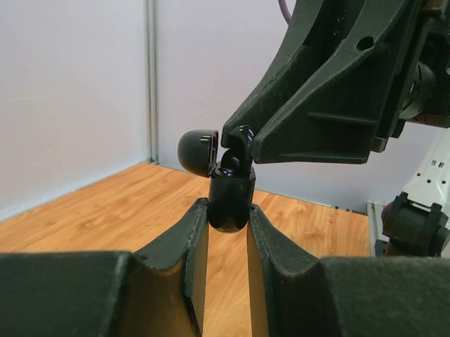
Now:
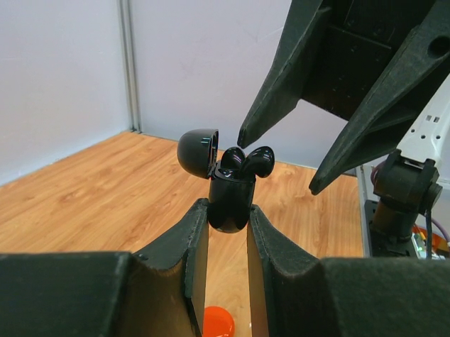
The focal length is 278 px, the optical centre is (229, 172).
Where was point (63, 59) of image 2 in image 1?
[93, 96]
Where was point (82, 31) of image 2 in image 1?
[112, 72]
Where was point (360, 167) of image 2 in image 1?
[372, 205]
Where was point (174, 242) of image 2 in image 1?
on the gripper
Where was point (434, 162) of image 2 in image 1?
[440, 206]
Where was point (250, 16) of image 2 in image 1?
[266, 61]
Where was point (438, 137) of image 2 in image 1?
[443, 182]
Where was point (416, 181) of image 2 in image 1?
[424, 225]
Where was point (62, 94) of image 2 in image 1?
[89, 127]
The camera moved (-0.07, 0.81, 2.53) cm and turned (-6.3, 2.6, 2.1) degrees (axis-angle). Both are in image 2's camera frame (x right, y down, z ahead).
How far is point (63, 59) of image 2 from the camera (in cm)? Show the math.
In image 1: (93, 96)
Lens distortion: small
Without the rotation = (93, 96) rotated by (6.3, -2.6, -2.1) degrees = (68, 65)
Shift in y = 65 - 59 = 6 px, too small to triangulate
Depth by eye ~ 67.4 cm
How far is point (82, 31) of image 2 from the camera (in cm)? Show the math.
In image 1: (112, 72)
Lens distortion: small
Without the rotation = (112, 72) rotated by (6.3, -2.6, -2.1) degrees = (86, 38)
Shift in y = 38 - 31 = 7 px, too small to triangulate
Depth by eye ~ 70.8 cm
